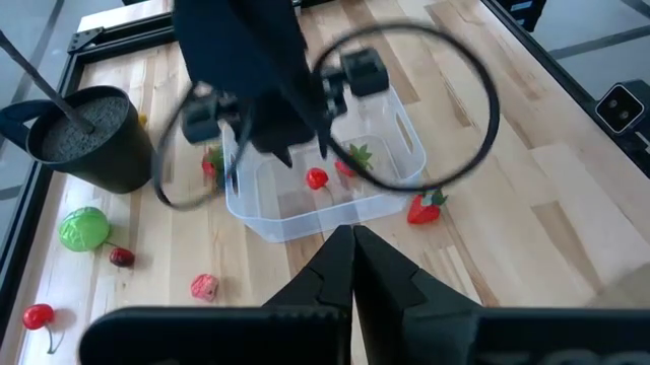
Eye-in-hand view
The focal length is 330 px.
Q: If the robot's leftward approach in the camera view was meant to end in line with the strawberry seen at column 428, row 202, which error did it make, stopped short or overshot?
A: overshot
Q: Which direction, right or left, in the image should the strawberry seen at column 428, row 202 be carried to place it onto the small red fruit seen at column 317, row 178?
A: left
